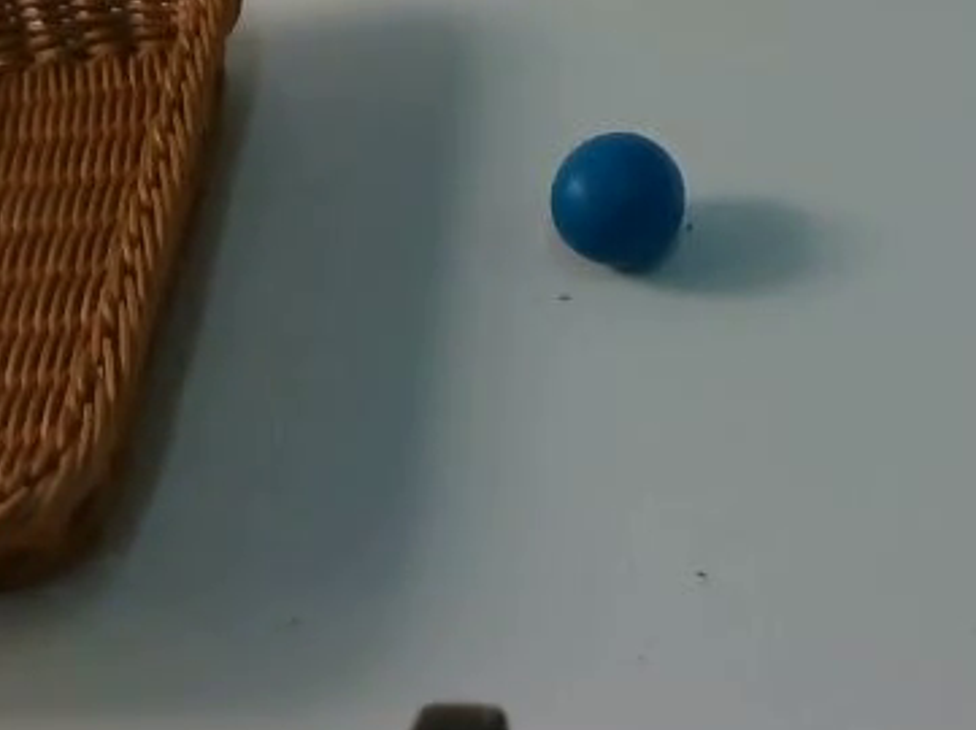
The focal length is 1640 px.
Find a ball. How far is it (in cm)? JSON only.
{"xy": [617, 198], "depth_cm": 51.1}
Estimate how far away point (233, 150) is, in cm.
61.3
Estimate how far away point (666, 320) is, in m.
0.52
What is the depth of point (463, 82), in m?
0.62
